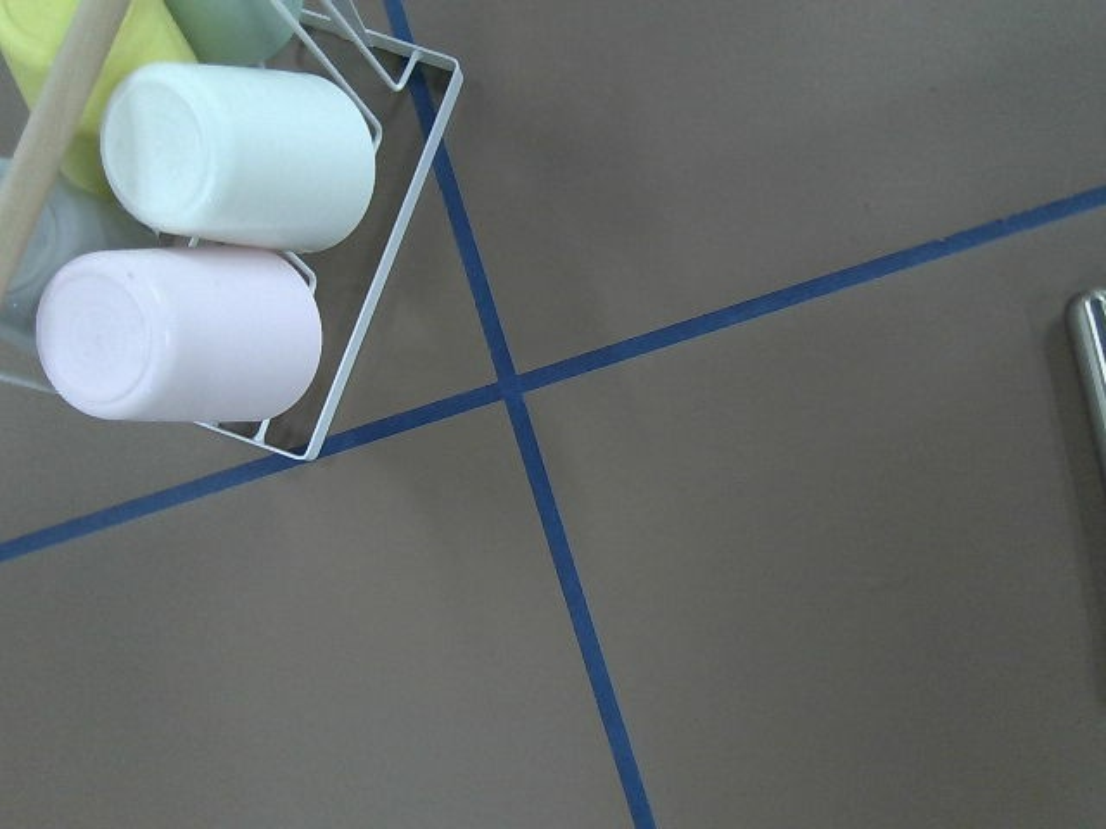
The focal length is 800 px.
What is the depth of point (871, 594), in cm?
39.9
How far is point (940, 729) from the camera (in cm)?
39.1
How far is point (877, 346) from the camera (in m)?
0.410
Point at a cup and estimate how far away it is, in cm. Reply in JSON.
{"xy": [204, 335], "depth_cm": 28.3}
